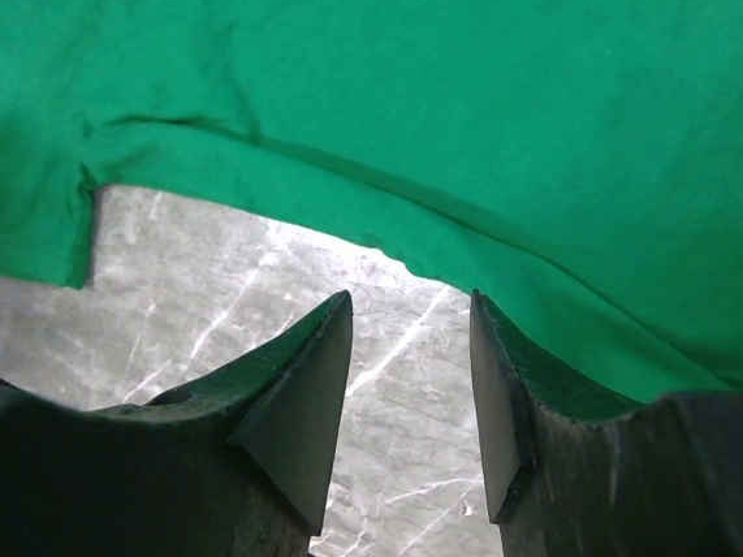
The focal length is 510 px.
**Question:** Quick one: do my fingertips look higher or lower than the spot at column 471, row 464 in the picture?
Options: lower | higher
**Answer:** higher

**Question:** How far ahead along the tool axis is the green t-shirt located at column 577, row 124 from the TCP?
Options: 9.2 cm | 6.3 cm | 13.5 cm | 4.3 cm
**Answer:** 9.2 cm

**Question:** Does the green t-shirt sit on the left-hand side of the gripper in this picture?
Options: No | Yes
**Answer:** No

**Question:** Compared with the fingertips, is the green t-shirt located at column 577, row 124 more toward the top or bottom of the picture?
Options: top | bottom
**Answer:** top

